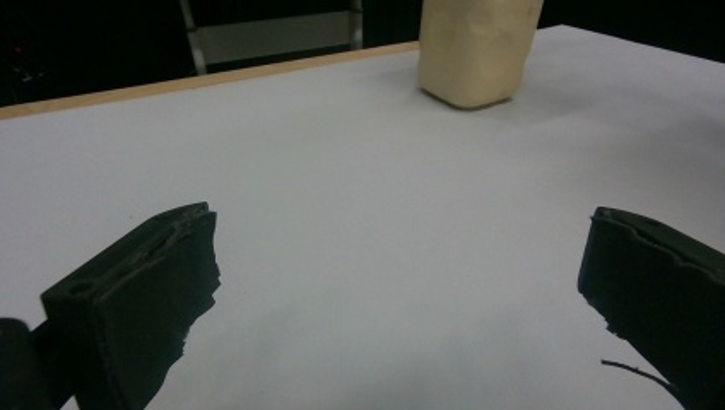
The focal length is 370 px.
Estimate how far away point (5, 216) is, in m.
0.22
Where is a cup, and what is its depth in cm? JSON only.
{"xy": [474, 46], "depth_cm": 30.8}
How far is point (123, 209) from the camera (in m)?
0.23
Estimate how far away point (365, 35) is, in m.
1.83
